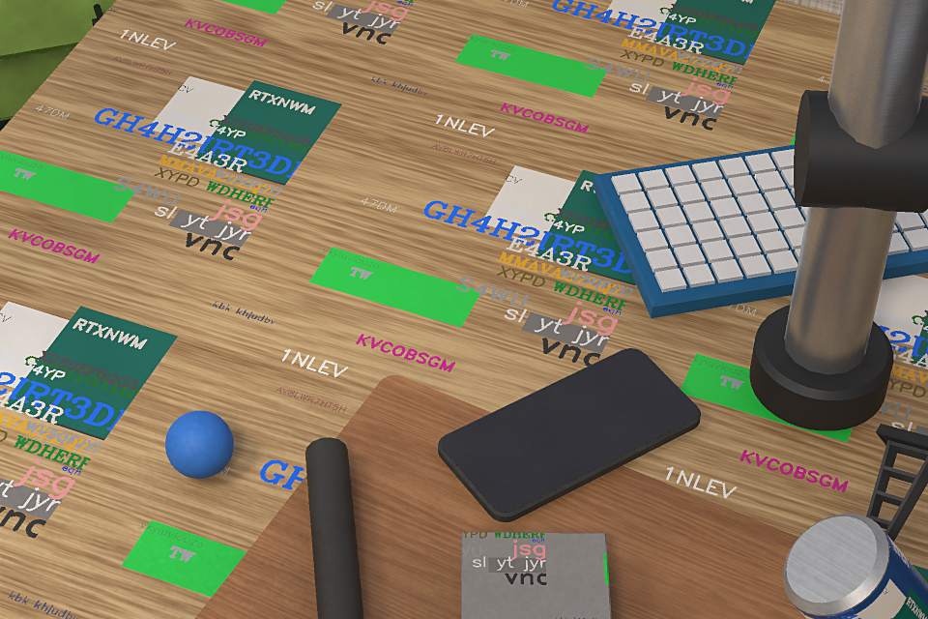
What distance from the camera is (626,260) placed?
1.330 m

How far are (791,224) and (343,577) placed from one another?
41.2cm

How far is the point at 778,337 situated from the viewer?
1239 mm

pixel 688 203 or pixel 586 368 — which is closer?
pixel 586 368

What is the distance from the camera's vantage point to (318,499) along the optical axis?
45.52 inches

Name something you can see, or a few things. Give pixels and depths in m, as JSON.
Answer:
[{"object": "ball", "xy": [199, 444], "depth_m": 1.169}]

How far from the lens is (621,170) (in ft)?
4.592

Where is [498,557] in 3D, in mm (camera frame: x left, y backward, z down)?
(-19, -1122, 136)

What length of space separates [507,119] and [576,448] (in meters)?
0.317

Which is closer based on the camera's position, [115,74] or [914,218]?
[914,218]

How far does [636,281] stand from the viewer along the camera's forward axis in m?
1.315

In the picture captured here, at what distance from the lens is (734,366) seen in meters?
1.270

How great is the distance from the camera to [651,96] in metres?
1.458

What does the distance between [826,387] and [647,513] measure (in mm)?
133

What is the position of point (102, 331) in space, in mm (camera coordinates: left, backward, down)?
(227, -1281, 14)

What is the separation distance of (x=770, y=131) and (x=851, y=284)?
290mm

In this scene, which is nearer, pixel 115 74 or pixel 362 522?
pixel 362 522

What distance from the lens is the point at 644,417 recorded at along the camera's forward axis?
1.226 m
